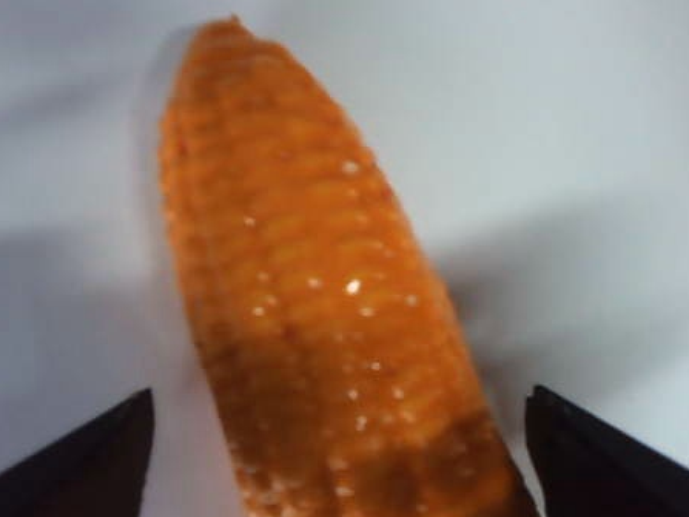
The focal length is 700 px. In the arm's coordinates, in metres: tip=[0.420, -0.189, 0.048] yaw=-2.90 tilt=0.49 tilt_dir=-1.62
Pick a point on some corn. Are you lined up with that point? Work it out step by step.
Corn: pixel (330, 364)
Where the gripper would land: (341, 412)
Gap right in the picture ~ -0.006 m
Gap up in the picture ~ 0.010 m
Picture right, in the arm's axes = (cos(yaw), sin(yaw)) = (cos(-2.90), sin(-2.90)) = (-0.971, -0.239)
Picture up, in the arm's axes = (-sin(yaw), cos(yaw)) = (0.239, -0.971)
Move = gap right * picture right + gap up * picture up = -0.006 * (-0.971, -0.239) + 0.010 * (0.239, -0.971) = (0.008, -0.008) m
Target = tip + move = (0.420, -0.189) + (0.008, -0.008) = (0.428, -0.197) m
Length of the move = sqrt(0.008**2 + (-0.008)**2) = 0.011 m
Lined up (within 0.02 m)? 0.011 < 0.02, so yes
